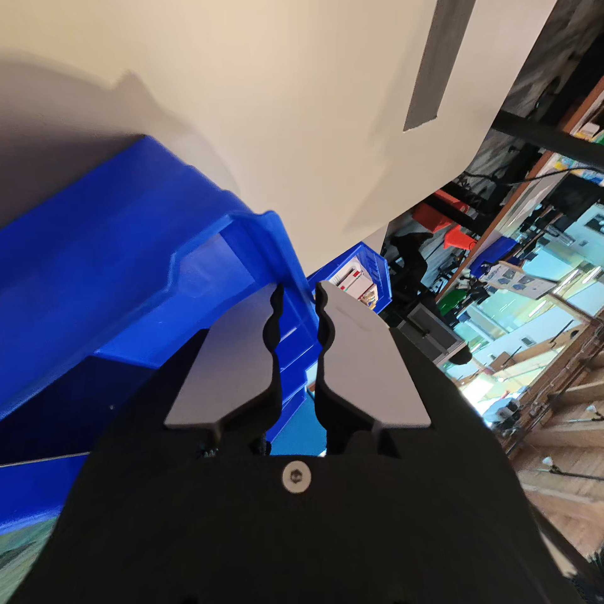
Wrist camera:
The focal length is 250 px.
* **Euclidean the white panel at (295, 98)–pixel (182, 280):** 14.5 cm
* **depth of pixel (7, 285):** 9.3 cm
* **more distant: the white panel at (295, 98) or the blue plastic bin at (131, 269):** The white panel
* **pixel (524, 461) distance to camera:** 449.9 cm
